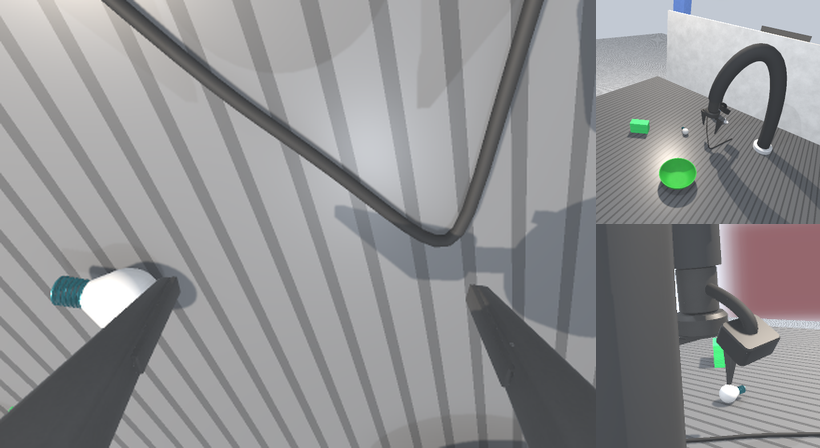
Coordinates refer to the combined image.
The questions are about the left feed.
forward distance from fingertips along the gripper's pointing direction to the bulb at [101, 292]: 4.5 cm
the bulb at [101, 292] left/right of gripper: left
